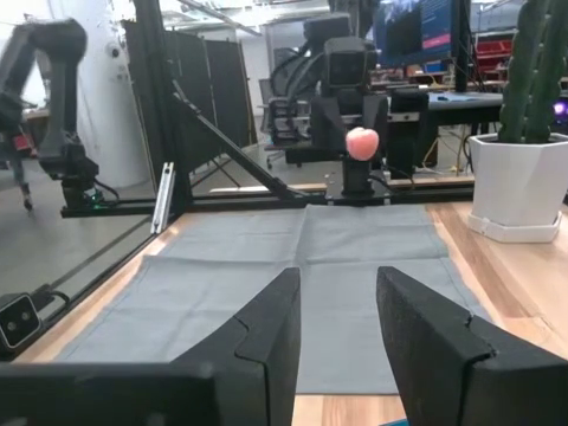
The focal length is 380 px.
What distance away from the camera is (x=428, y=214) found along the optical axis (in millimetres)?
663

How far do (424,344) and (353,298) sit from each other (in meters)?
0.382

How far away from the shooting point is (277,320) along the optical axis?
72 millimetres

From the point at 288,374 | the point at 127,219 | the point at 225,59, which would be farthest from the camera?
the point at 225,59

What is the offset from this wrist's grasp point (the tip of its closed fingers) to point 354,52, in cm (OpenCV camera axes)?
(6.4, -20.1, 32.3)

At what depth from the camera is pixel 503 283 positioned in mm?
438

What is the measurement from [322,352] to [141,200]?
63.2 centimetres

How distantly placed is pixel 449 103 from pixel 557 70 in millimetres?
606

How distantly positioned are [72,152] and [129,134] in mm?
3478

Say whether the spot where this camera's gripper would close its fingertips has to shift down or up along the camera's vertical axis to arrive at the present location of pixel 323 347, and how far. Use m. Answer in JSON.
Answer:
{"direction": "down", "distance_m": 0.111}

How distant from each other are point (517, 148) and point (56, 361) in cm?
57.8

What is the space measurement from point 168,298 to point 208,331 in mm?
98

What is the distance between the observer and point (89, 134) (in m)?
3.809

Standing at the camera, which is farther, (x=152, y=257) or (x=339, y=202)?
(x=339, y=202)

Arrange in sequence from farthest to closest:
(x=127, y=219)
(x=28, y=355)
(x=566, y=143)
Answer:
1. (x=127, y=219)
2. (x=566, y=143)
3. (x=28, y=355)

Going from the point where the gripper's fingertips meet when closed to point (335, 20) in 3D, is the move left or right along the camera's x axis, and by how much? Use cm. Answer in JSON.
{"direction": "right", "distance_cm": 4.9}

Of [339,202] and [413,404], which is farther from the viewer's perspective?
[339,202]

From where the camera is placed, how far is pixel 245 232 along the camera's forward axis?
670 mm

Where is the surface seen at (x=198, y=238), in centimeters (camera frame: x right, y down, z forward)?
(-14.6, 4.4, 66.8)

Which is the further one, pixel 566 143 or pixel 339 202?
pixel 339 202

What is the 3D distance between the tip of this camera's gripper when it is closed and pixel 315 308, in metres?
0.336

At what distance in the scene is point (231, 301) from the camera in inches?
18.24

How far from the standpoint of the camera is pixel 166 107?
0.738m

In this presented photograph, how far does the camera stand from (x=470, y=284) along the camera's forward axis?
44.3cm

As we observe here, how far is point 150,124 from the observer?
2.610ft

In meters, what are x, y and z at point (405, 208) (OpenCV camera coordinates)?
(0.224, -0.008, 0.697)

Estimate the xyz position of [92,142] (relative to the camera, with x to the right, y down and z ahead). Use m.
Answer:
(-1.864, -0.689, 3.836)
